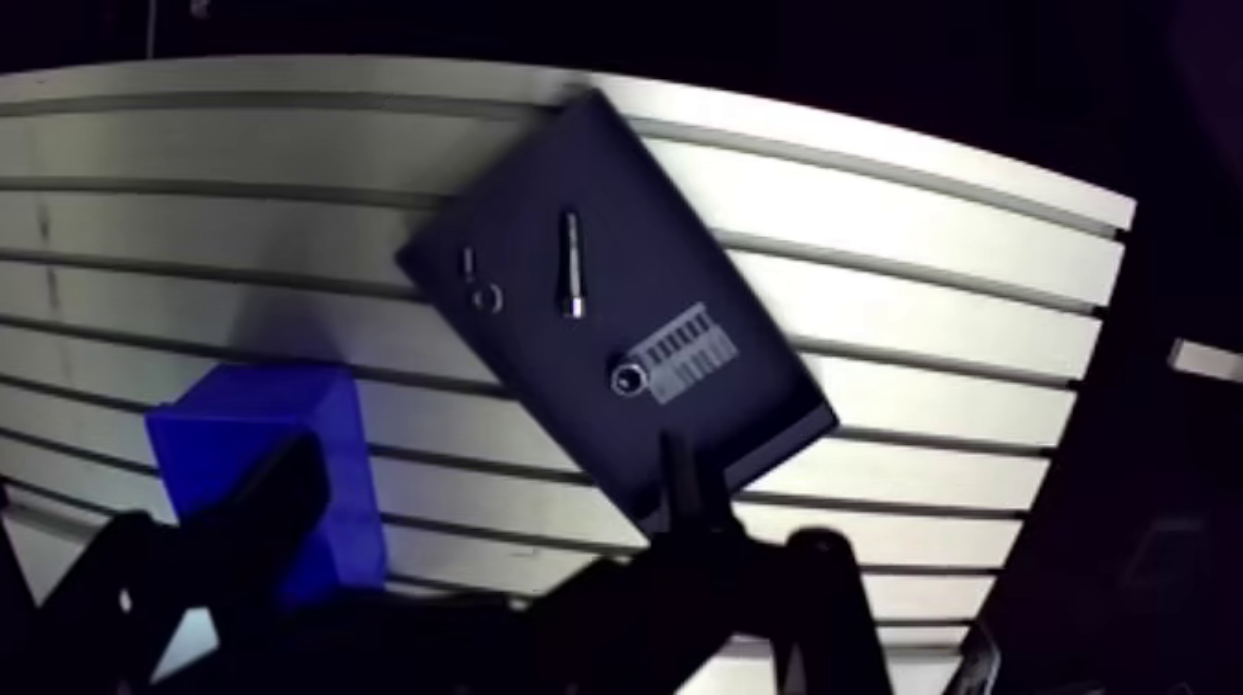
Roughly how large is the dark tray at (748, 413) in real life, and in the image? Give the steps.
Physical size ≈ 20.6 cm
Opposite edges: (494, 171), (746, 483)
Size in the image = sqrt((746 - 494)^2 + (483 - 171)^2) = 401 px
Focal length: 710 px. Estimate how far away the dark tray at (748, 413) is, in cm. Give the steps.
Depth = focal length * physical size / size in the image = 710 * 20.6 / 401 = 36.5 cm
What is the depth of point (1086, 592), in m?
1.681
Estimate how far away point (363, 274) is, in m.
0.359
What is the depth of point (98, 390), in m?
0.389
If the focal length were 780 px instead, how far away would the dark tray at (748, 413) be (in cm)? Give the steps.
Depth = focal length * physical size / size in the image = 780 * 20.6 / 401 = 40.1 cm
